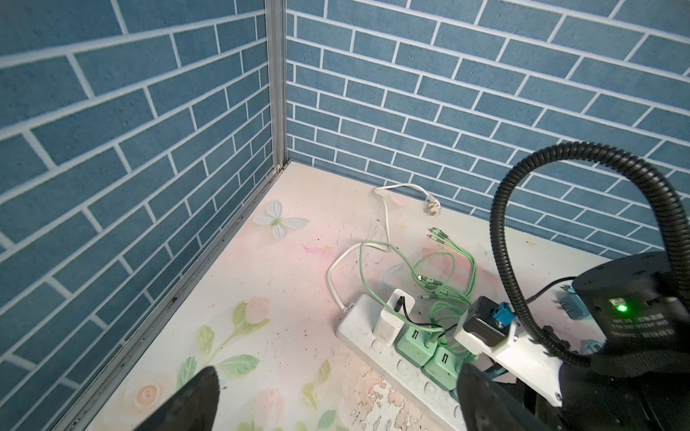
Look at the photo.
(1) Would the fingertips end up short of the square teal plastic charger block at pixel 415,347 if the gripper moved forward exactly 90 mm?
Solution: Yes.
(2) Quick one: left or right to line the gripper up with the white charger at pixel 389,325?
Solution: Right.
(3) Is the gripper located right or left of the square teal plastic charger block at pixel 415,347 in the camera view?
Solution: Left.
(4) Moving 80 mm along the pointing direction, do the gripper's fingertips undershoot the white charger at pixel 389,325?
Solution: Yes.
